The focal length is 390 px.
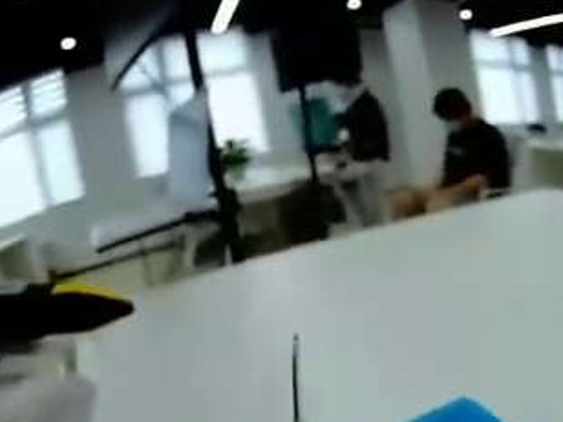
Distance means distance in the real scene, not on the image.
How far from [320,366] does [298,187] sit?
5.547ft

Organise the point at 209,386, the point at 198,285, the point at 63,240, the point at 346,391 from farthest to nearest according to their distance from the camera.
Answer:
1. the point at 63,240
2. the point at 198,285
3. the point at 209,386
4. the point at 346,391

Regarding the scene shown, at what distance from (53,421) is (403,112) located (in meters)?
4.18

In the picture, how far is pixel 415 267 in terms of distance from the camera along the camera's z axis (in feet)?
1.84

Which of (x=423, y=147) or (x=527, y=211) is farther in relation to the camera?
(x=423, y=147)

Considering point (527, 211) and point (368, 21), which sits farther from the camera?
point (368, 21)

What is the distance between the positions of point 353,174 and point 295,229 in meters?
0.88

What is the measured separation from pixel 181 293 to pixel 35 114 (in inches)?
148.58

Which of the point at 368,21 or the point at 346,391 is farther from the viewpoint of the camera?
the point at 368,21

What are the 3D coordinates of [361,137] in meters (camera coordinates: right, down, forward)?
(0.491, -0.466, 2.365)

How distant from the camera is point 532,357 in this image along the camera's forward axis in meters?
0.28

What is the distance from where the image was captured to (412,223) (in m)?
0.82

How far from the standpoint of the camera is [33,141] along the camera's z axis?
132.65 inches

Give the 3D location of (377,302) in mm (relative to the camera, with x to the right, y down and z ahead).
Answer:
(122, 115, 471)

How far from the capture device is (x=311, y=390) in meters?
0.32

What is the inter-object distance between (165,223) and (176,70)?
347.3 centimetres

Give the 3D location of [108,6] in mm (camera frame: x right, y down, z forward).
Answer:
(-491, -605, 921)

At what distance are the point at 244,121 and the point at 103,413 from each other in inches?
151.33

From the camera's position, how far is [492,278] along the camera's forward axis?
469mm

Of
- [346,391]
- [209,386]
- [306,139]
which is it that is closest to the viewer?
[346,391]

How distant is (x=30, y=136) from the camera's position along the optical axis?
131.59 inches

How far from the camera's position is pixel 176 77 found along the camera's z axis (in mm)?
3755

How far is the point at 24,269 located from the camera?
311.1 cm
